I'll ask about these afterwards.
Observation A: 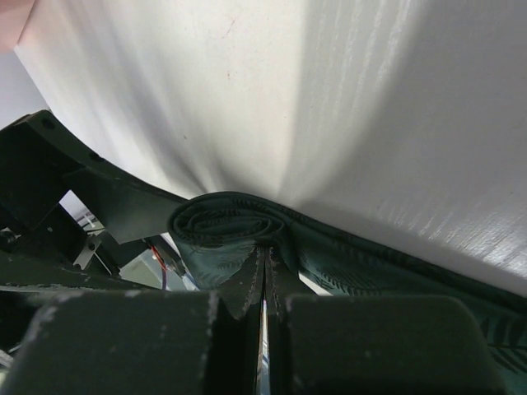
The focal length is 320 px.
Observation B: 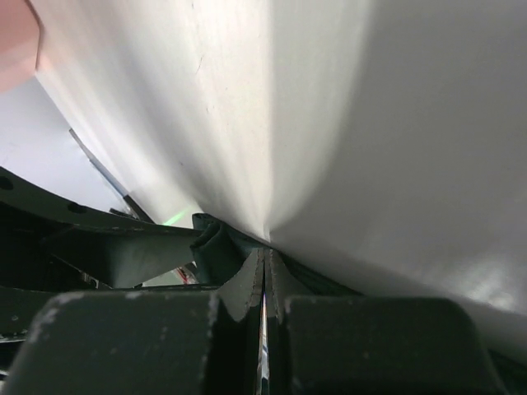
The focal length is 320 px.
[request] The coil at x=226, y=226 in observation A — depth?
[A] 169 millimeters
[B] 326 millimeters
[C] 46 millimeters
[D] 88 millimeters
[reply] A
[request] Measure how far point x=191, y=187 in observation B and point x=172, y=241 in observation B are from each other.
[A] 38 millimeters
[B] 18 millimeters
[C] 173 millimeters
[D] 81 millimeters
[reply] A
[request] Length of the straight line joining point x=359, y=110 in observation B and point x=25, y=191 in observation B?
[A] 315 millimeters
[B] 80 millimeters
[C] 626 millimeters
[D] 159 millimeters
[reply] D
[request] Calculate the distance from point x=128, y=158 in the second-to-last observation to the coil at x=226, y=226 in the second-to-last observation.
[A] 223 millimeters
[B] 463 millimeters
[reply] A
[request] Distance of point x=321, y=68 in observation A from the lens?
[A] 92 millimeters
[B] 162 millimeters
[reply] A
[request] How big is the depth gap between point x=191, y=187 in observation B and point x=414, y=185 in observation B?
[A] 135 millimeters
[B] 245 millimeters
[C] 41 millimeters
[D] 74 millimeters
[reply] A
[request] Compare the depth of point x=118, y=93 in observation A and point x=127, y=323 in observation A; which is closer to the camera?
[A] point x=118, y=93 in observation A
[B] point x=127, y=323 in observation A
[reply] B
